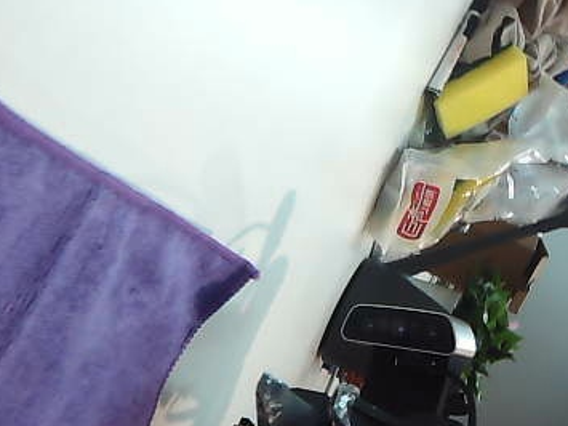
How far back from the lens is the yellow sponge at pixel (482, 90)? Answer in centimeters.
78.8 cm from the camera.
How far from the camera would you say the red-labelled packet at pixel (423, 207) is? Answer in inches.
Approximately 30.7 in.
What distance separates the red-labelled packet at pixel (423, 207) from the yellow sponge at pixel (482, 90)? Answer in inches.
Just about 5.6 in.
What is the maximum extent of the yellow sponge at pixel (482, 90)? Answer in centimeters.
About 10.9 cm, I think.
